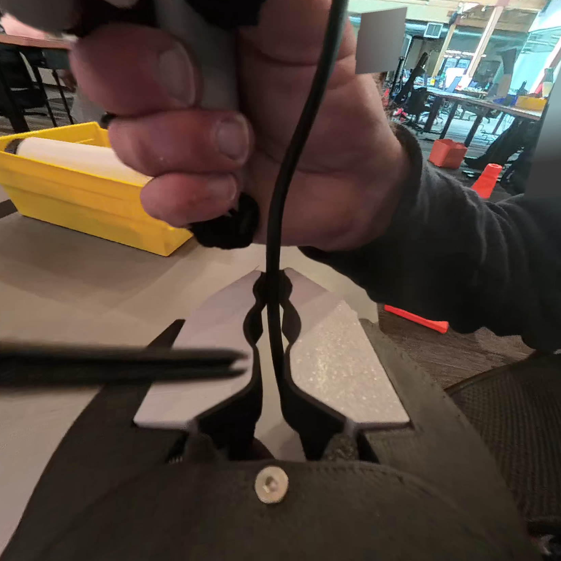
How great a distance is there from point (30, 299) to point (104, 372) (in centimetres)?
32.2

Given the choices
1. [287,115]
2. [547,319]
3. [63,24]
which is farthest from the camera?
[547,319]

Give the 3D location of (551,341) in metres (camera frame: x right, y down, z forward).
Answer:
(0.249, 0.058, 0.257)

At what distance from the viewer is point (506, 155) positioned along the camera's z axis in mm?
3520

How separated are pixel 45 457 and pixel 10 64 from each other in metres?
3.215

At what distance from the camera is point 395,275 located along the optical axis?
7.85 inches

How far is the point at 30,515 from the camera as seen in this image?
0.148 ft

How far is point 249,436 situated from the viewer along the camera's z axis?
206mm

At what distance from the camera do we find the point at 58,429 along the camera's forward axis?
19.5cm

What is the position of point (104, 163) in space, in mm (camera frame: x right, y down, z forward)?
(-240, -157, 375)

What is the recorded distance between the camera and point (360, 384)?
0.231 ft

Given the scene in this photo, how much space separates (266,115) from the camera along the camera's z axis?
109 millimetres

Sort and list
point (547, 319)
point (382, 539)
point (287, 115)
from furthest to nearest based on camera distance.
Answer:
point (547, 319) → point (287, 115) → point (382, 539)

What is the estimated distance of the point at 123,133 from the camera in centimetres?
9.8

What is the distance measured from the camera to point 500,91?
370.7 cm

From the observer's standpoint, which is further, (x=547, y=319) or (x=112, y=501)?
(x=547, y=319)

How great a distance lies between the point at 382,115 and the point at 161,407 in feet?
0.476

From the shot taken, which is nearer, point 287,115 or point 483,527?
point 483,527

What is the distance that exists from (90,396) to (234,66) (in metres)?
0.251

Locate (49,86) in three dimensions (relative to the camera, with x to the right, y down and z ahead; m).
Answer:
(-3.607, -2.987, 4.320)

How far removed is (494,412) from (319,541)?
0.192 m

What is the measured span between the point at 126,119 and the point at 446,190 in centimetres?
18.8
